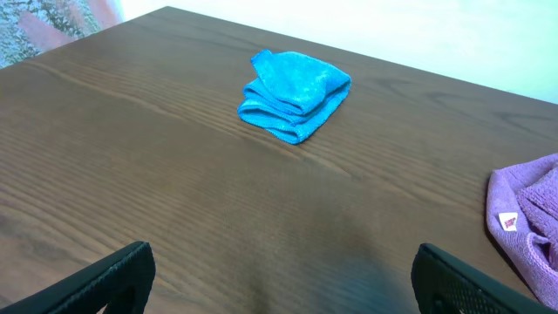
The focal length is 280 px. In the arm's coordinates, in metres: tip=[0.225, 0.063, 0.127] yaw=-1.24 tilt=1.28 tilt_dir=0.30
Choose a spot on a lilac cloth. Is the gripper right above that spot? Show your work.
Lilac cloth: at (524, 183)
Going straight down, the gripper lands: below the picture
Error right in the picture: about 0.306 m
Error up in the picture: about 0.176 m
Picture right, in the arm's axes = (cos(yaw), sin(yaw)) = (cos(-1.24), sin(-1.24)) = (0.325, -0.946)
Picture up, in the arm's axes = (-sin(yaw), cos(yaw)) = (0.946, 0.325)
Move = error right * picture right + error up * picture up = 0.306 * (0.325, -0.946) + 0.176 * (0.946, 0.325) = (0.266, -0.232) m
New position = tip + move = (0.225, 0.063) + (0.266, -0.232) = (0.491, -0.169) m
Length of the move = sqrt(0.266^2 + (-0.232)^2) = 0.353 m
Lined up (within 0.02 m)? 0.353 >= 0.02, so no
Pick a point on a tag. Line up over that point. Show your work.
Tag: at (508, 217)
Going straight down, the gripper lands: below the picture
Error right in the picture: about 0.250 m
Error up in the picture: about 0.122 m
Picture right, in the arm's axes = (cos(yaw), sin(yaw)) = (cos(-1.24), sin(-1.24)) = (0.325, -0.946)
Picture up, in the arm's axes = (-sin(yaw), cos(yaw)) = (0.946, 0.325)
Move = error right * picture right + error up * picture up = 0.250 * (0.325, -0.946) + 0.122 * (0.946, 0.325) = (0.197, -0.197) m
New position = tip + move = (0.225, 0.063) + (0.197, -0.197) = (0.422, -0.134) m
Length of the move = sqrt(0.197^2 + (-0.197)^2) = 0.279 m
Lined up already (within 0.02 m)? 0.279 >= 0.02, so no
